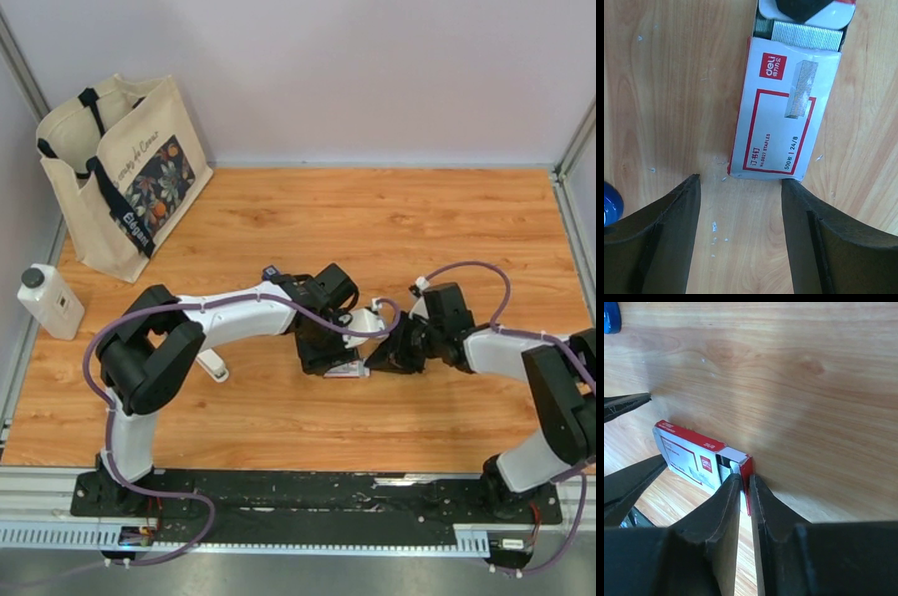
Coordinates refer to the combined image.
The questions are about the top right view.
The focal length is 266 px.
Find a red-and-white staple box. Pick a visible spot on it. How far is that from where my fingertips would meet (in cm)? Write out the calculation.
Where the fingertips would meet: pixel (740, 180), depth ≈ 14.9 cm
Red-and-white staple box: pixel (782, 113), depth ≈ 12.1 cm
Forward = object depth - fingertip depth = 12.1 - 14.9 = -2.8 cm
Right of the fingertips ≈ 1.9 cm
Down from the fingertips ≈ -3.4 cm
Distance = √(forward² + right² + down²) = √((-2.8)² + 1.9² + (-3.4)²) = 4.8 cm
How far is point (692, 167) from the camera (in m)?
0.15
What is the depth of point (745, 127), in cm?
12.5
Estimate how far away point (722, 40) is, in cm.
11.7
